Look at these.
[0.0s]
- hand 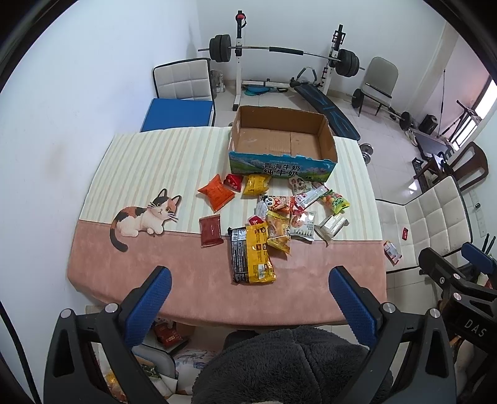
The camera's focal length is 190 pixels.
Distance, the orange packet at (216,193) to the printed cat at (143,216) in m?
~0.254 m
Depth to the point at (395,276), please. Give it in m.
~1.103 m
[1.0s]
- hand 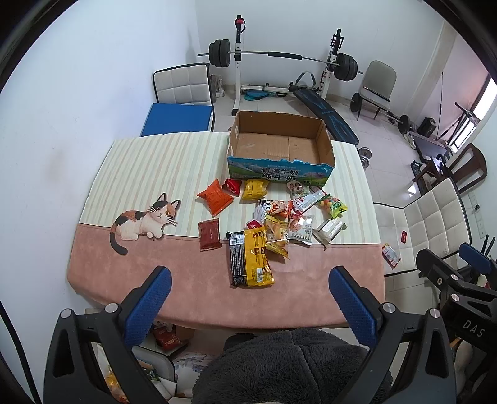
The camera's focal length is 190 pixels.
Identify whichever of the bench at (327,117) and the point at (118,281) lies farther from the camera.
The bench at (327,117)
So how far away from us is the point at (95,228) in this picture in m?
~0.549 m
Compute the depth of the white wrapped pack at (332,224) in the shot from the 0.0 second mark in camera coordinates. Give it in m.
~0.568 m
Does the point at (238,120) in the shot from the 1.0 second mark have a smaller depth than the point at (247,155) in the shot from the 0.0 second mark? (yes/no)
No
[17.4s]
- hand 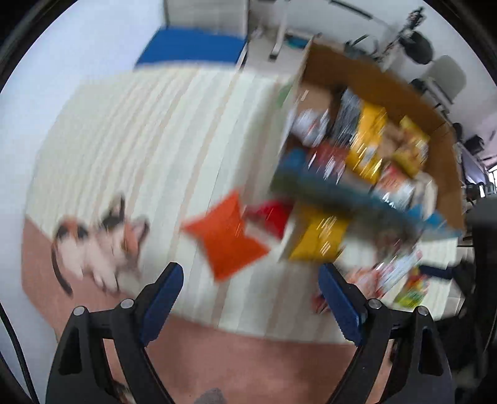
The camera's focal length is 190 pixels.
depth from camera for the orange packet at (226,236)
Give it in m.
~0.257 m
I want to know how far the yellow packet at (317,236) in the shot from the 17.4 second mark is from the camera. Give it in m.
~0.240 m
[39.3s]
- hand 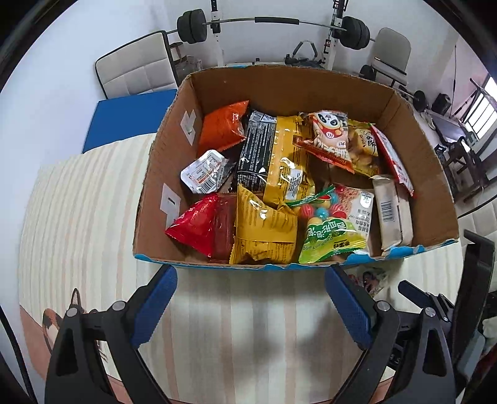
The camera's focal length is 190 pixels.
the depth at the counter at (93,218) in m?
~0.257 m
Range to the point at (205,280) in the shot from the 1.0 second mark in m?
~0.503 m
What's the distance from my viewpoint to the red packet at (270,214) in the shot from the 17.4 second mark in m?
~0.262 m
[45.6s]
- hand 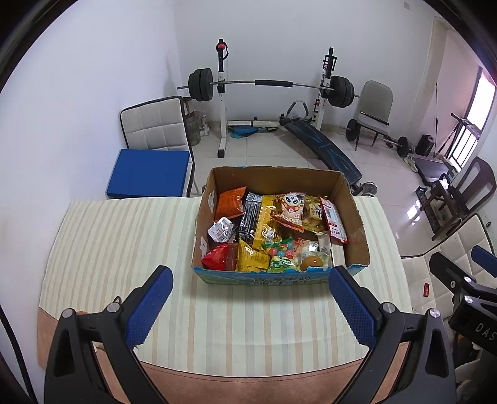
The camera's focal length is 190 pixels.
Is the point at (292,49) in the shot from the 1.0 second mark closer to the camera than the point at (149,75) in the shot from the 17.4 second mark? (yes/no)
No
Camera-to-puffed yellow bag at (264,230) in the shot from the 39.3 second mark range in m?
~0.180 m
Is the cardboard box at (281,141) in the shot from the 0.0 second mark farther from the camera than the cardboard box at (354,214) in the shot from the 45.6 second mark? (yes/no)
Yes
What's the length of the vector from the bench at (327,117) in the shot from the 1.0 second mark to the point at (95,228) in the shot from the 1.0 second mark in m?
~1.993 m
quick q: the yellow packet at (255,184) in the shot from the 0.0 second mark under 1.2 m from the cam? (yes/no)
Yes
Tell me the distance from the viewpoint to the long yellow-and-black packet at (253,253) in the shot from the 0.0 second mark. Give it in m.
~0.509 m
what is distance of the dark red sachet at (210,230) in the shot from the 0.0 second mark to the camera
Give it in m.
~0.553 m
